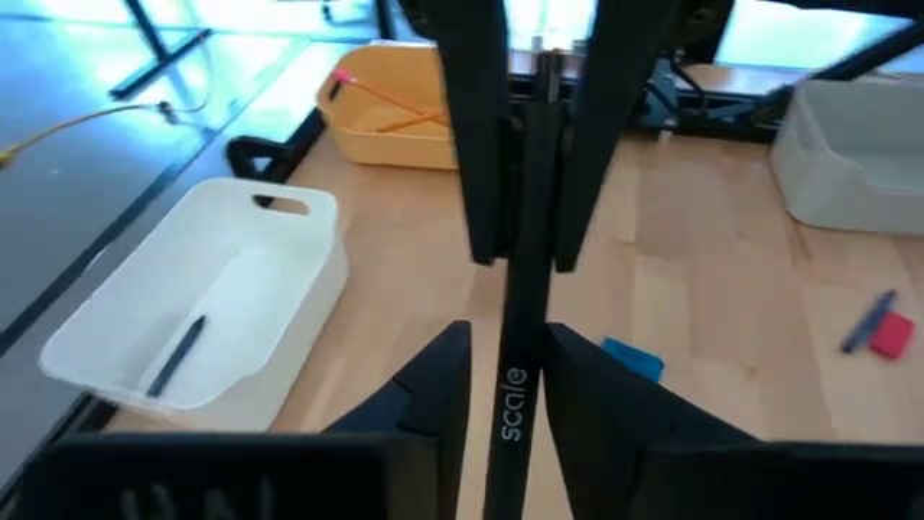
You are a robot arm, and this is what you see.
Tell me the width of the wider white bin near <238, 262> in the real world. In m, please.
Approx. 0.153m.
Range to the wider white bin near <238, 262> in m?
Approx. 0.450m.
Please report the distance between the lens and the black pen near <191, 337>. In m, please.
Approx. 0.395m.
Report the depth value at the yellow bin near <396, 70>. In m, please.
Approx. 0.578m.
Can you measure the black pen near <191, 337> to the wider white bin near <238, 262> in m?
Approx. 0.086m.
